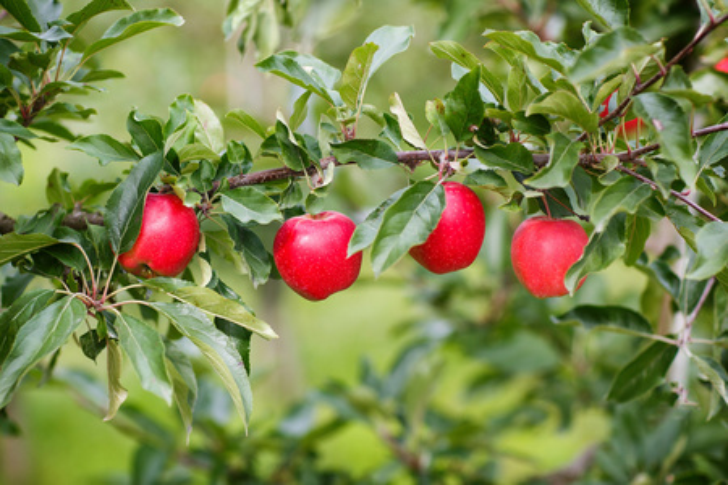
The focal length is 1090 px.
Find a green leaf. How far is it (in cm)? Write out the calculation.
Position in the image: (212, 304)
Opposite edges: (146, 280), (277, 335)
Apparent size = √((277 - 146)² + (335 - 280)²) = 142 px
Real size ≈ 11.0 cm
Depth = focal length · real size / apparent size = 1090 · 11.0 / 142 = 84.4 cm
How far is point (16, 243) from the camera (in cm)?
83.7
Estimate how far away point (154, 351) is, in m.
0.804
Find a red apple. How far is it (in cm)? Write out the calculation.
Position in the image: (453, 233)
Opposite edges: (435, 272), (471, 191)
Apparent size = √((471 - 435)² + (272 - 191)²) = 89 px
Real size ≈ 7.3 cm
Depth = focal length · real size / apparent size = 1090 · 7.3 / 89 = 89.4 cm
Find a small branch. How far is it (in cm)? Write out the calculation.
Position in the image: (672, 193)
Opposite edges: (618, 165), (720, 220)
Apparent size = √((720 - 618)² + (220 - 165)²) = 116 px
Real size ≈ 8.9 cm
Depth = focal length · real size / apparent size = 1090 · 8.9 / 116 = 83.6 cm
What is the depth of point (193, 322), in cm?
82.6
